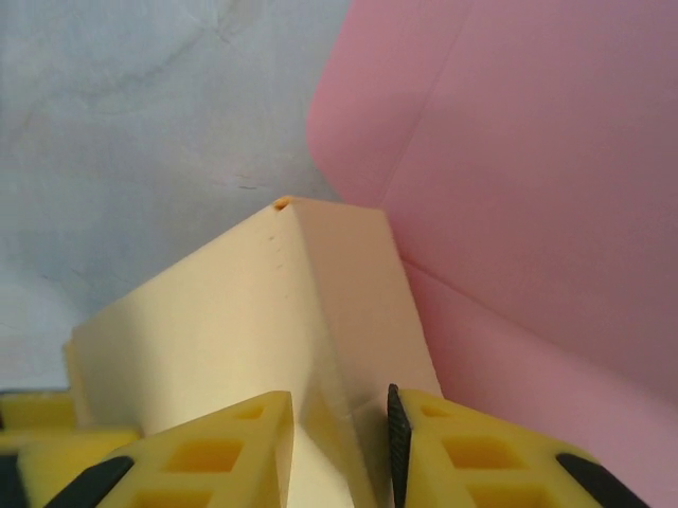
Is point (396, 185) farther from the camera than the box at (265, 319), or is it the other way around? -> point (396, 185)
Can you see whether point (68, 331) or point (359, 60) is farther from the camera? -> point (68, 331)
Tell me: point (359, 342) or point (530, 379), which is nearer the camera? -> point (359, 342)
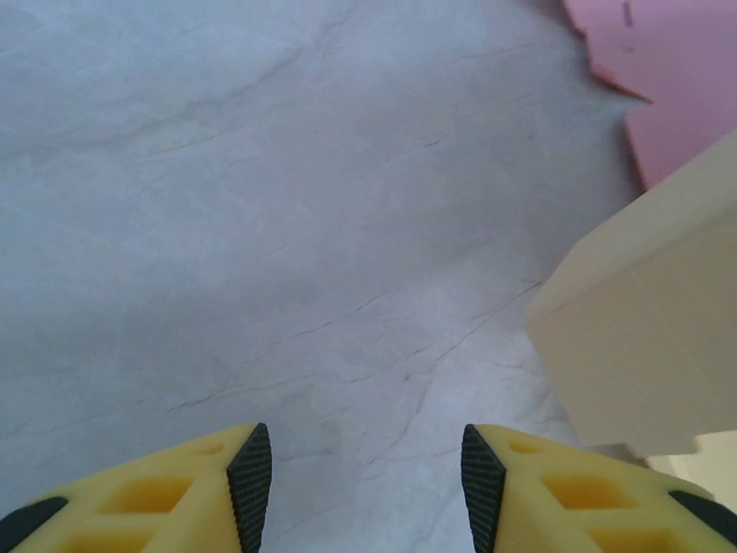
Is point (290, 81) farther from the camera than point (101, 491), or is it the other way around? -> point (290, 81)
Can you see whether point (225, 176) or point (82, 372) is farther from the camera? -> point (225, 176)
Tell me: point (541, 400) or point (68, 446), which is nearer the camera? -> point (68, 446)
